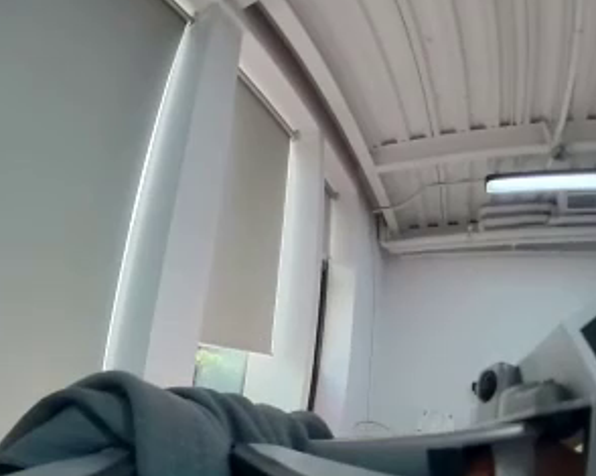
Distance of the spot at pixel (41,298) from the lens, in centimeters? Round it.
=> 58 centimeters
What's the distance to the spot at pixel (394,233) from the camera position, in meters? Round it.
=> 3.78 meters
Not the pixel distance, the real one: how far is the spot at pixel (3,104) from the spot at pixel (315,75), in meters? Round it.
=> 1.67 meters
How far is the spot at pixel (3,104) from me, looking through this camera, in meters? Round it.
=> 0.54 meters
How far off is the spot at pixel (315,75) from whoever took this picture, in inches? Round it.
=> 73 inches
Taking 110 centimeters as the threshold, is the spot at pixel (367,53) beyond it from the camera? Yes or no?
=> yes
